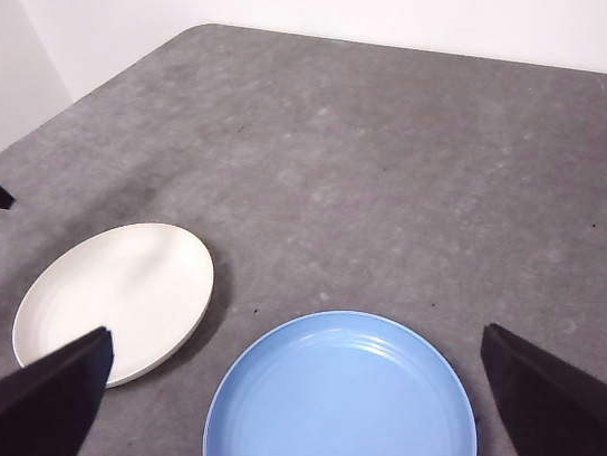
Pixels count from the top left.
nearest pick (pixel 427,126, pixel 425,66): pixel 427,126
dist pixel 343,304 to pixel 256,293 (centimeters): 9
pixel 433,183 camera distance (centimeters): 58
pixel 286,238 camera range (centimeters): 55
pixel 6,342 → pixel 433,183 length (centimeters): 48
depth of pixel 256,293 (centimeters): 50
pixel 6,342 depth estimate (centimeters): 51
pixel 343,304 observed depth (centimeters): 48
